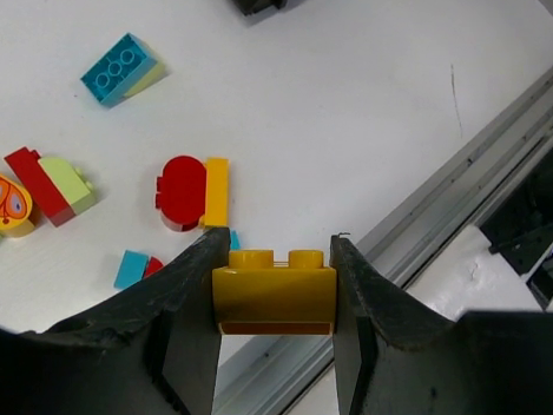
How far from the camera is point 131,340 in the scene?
0.213 feet

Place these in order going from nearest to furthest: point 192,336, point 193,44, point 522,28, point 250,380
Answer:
point 192,336 < point 250,380 < point 193,44 < point 522,28

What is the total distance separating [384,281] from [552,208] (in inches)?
19.14

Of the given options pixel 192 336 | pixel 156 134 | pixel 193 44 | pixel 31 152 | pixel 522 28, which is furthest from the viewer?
pixel 522 28

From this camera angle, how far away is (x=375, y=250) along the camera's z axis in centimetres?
47.7

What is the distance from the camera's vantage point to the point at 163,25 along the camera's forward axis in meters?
0.482

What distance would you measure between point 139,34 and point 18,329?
0.973 feet

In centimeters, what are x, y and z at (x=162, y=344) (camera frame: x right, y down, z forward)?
(-1.8, 2.2, 7.6)

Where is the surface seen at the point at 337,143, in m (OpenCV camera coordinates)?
(0.066, -0.069, 0.493)

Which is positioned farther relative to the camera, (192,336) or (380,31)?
(380,31)

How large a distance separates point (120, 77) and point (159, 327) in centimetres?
39.5

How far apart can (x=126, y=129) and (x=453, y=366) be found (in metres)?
0.442

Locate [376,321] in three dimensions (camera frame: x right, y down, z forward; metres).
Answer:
(0.017, 0.019, 0.077)

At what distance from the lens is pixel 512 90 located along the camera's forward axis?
57.7 centimetres

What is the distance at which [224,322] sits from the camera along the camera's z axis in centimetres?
12.5

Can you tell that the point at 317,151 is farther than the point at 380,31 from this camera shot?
No

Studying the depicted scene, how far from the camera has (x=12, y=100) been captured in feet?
1.394

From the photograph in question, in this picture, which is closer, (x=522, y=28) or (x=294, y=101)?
(x=294, y=101)

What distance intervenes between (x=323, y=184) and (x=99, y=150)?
218 mm

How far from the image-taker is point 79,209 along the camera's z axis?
40.2cm

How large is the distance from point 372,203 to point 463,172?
0.137 m

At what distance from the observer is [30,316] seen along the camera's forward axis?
382 mm

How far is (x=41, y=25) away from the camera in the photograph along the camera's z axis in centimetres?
45.1
